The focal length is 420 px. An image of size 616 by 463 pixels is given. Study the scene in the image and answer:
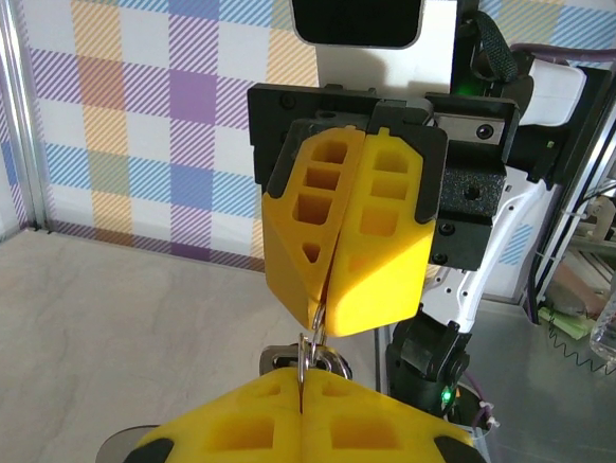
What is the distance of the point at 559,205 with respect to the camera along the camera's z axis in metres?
0.74

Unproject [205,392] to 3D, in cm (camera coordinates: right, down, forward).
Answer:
(-13.4, 21.1, 53.8)

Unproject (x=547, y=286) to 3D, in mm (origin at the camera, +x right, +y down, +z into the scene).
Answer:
(462, 106, 806)

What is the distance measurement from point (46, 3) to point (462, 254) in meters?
0.85

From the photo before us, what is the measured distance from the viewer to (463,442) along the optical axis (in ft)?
0.21

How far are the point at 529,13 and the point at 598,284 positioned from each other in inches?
25.49

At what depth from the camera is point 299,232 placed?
11.2cm

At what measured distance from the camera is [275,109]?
0.16 metres

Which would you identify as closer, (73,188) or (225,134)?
(225,134)

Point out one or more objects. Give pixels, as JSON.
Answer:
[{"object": "keyring", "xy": [304, 351]}]

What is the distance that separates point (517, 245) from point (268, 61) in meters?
0.57

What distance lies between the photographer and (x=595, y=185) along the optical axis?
70.1 cm

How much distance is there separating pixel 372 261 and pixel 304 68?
67.1 cm

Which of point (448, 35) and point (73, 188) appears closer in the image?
point (448, 35)

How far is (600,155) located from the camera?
2.246ft

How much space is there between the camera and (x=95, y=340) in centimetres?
58.9

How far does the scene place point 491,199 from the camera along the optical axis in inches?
6.25

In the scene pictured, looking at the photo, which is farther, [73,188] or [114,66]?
[73,188]
